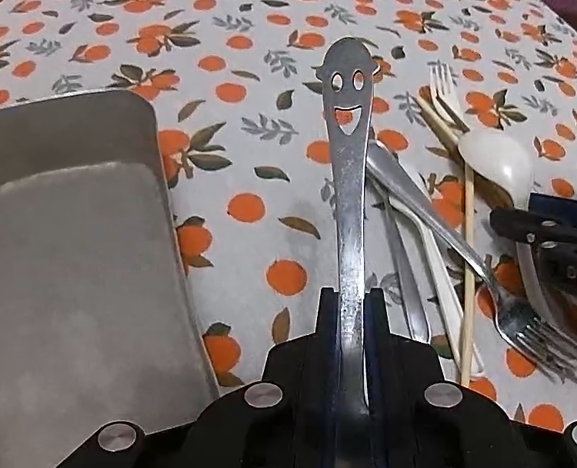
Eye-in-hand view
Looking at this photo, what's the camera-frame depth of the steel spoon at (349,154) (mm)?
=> 121
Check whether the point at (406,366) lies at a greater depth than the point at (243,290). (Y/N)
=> N
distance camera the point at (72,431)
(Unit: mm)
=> 183
